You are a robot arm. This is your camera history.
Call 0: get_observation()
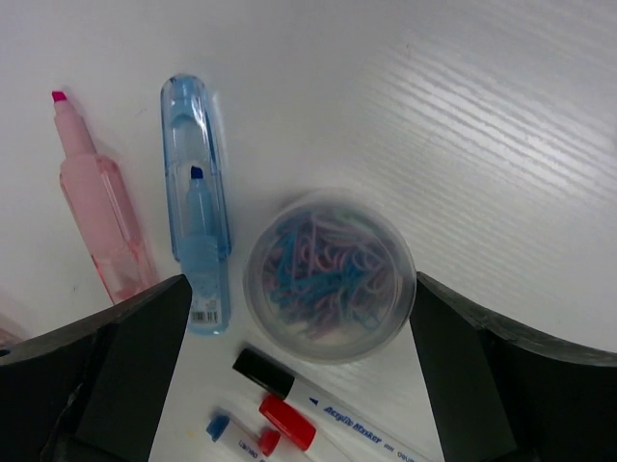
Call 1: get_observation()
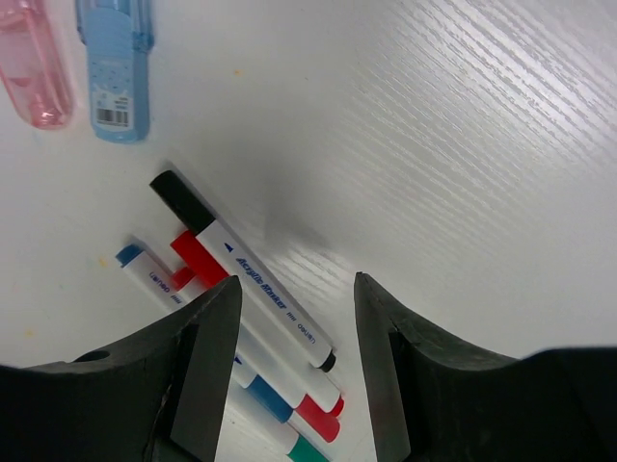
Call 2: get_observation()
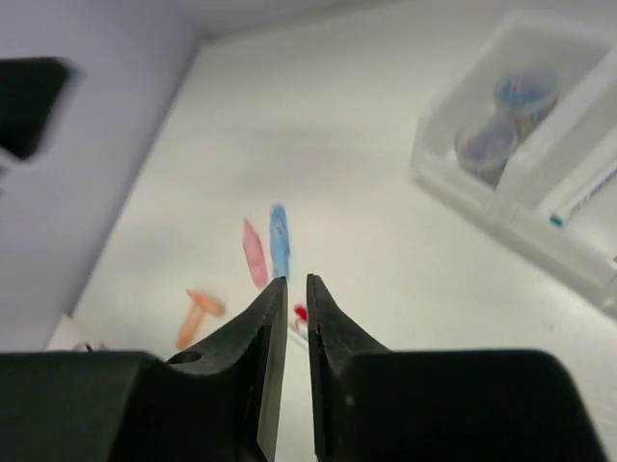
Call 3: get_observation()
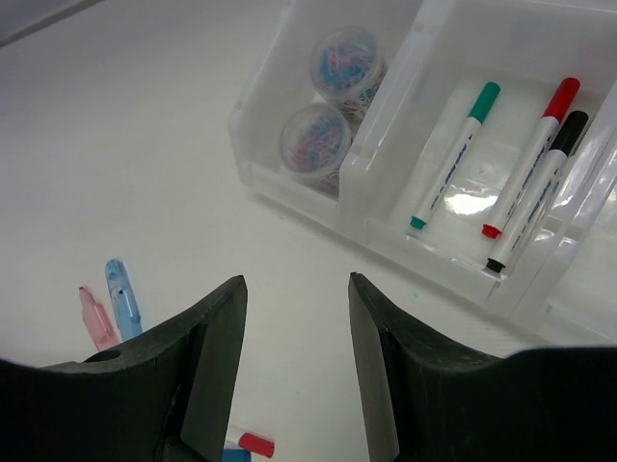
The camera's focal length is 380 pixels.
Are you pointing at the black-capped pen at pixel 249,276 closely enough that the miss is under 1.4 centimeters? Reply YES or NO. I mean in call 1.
NO
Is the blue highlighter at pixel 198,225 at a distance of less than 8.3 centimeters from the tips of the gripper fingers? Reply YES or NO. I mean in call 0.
YES
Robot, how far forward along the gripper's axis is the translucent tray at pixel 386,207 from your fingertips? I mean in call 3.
Roughly 11.8 centimeters ahead of the tips.
